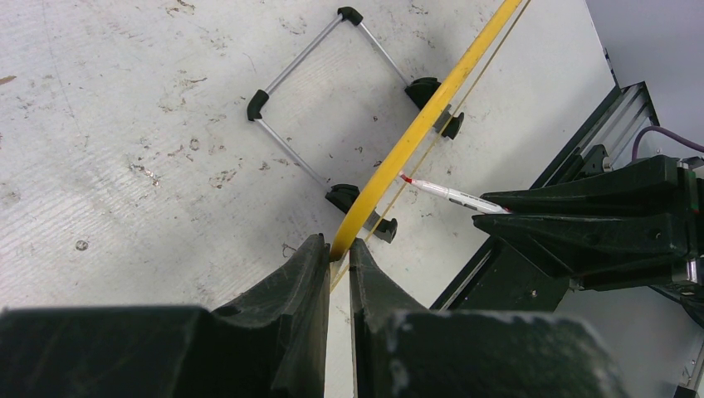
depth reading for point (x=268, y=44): 30.3 cm
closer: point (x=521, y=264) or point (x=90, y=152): point (x=90, y=152)
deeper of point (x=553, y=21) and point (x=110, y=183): point (x=553, y=21)
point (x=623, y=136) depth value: 62.1 cm
